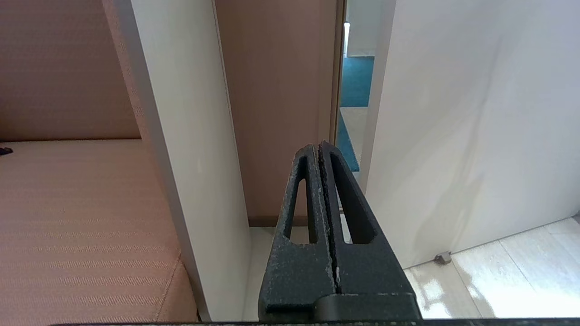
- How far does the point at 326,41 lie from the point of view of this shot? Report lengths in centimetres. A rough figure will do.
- It's roughly 74 centimetres from the lens.
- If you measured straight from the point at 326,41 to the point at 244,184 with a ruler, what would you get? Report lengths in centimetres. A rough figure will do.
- That's roughly 52 centimetres.
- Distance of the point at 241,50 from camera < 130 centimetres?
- yep
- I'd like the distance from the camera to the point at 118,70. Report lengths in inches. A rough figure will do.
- Around 28 inches.
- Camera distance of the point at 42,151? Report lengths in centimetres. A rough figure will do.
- About 75 centimetres.
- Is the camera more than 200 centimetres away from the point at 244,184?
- nope
